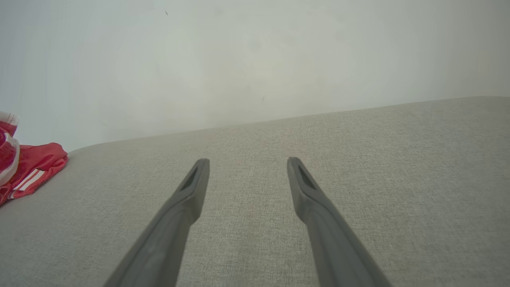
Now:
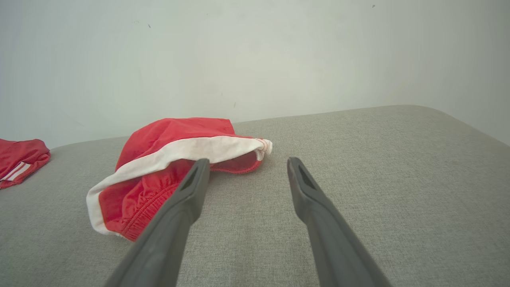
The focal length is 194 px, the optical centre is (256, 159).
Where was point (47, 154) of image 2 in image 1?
[63, 158]
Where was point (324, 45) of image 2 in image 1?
[377, 20]
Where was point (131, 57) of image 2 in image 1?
[148, 50]
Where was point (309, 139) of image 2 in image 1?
[372, 146]
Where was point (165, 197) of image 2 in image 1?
hidden
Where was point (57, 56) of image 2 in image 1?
[74, 53]
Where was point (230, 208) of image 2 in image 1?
[269, 257]
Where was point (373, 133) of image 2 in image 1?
[465, 138]
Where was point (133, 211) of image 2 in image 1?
hidden
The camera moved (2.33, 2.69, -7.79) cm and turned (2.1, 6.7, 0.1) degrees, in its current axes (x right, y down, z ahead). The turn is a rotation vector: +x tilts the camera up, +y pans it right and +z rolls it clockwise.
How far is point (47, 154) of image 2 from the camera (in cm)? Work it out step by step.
In image 1: (63, 158)
Lens distortion: too large to triangulate
Depth by eye: about 45.9 cm
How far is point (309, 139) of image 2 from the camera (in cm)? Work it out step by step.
In image 1: (372, 146)
Lens distortion: small
Corrected for the turn = (372, 146) rotated by (-2.1, -6.7, -0.1) degrees = (343, 154)
Disparity in x = 343 - 309 = 34 px
Pixels from centre = 343 - 256 = 87 px
Depth = (focal length * move right - pixels from centre * move ahead) / disparity = (194 * 2.33 - 87 * (-7.79)) / 34 = (452.02 - (-677.73)) / 34 = 1129.75 / 34 = 33.2 cm
